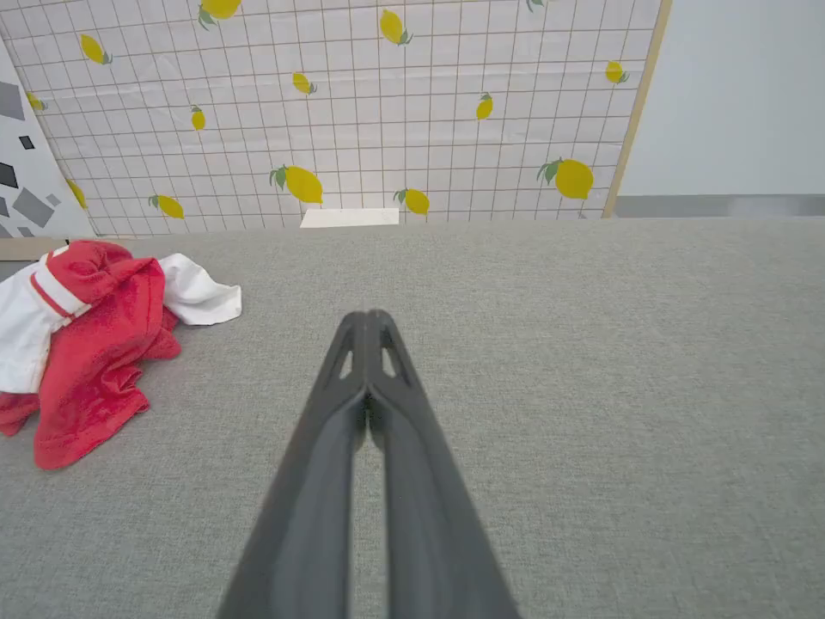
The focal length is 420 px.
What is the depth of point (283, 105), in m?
0.849
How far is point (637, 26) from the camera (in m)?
0.715
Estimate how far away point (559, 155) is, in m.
0.861
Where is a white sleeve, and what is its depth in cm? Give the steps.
Pixel: (203, 302)
Edge pixels: (165, 278), (234, 317)
Span in pixels = sqrt((234 - 165)^2 + (317 - 278)^2) = 79 px
Physical span: about 5.9 cm
Distance = focal length * physical span / span in pixels = 420 * 5.9 / 79 = 31.4 cm
